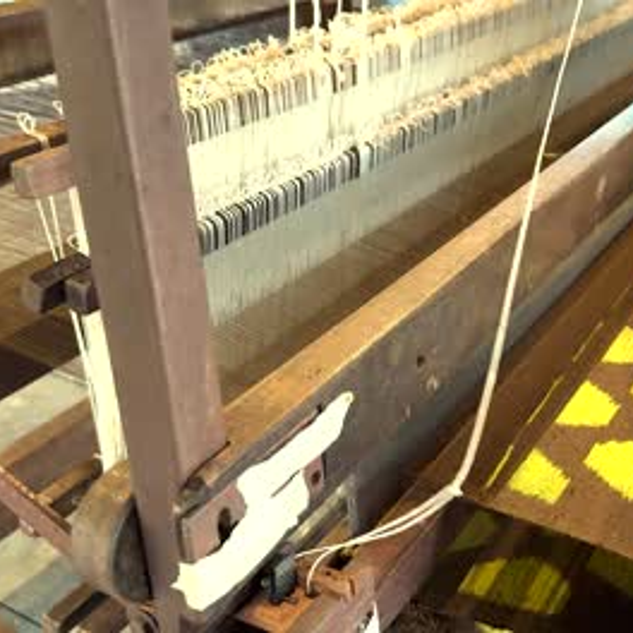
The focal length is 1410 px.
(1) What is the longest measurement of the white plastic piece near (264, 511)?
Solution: 0.23 m
